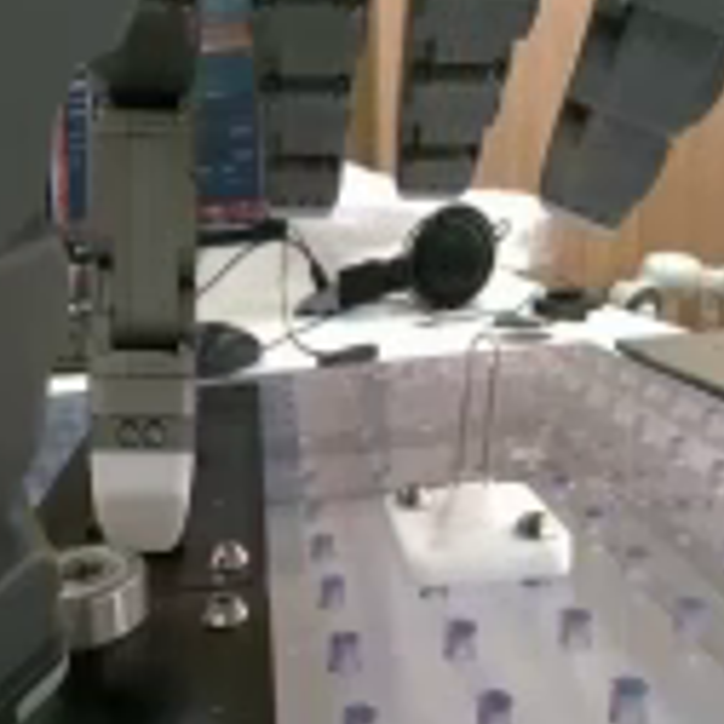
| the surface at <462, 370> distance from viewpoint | 38.7 cm. |
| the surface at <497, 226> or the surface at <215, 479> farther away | The surface at <497, 226>. |
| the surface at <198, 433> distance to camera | 28.1 cm. |
